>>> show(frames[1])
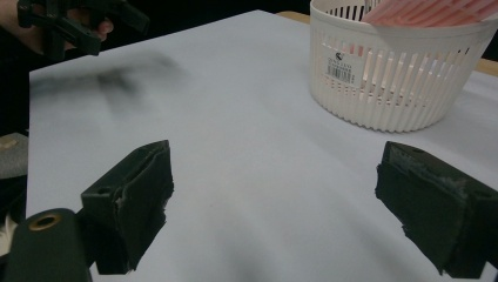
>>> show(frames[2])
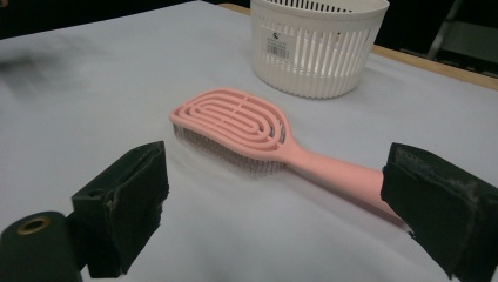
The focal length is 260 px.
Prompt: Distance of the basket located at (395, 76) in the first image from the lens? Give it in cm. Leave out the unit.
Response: 20.9

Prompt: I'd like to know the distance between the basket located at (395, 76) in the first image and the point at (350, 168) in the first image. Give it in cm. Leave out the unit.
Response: 8.4

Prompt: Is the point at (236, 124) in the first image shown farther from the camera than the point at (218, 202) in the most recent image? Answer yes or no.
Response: yes

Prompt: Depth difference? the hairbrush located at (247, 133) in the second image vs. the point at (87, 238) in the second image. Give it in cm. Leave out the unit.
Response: 15.7

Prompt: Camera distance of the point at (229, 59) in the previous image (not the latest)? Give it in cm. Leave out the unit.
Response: 41.9

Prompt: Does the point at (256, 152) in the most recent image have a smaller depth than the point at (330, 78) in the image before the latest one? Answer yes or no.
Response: yes

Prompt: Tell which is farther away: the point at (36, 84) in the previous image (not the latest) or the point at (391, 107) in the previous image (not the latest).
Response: point at (36, 84) in the previous image (not the latest)

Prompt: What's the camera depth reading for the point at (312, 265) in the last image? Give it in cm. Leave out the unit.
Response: 16.5

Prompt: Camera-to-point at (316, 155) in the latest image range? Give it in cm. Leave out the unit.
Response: 20.6

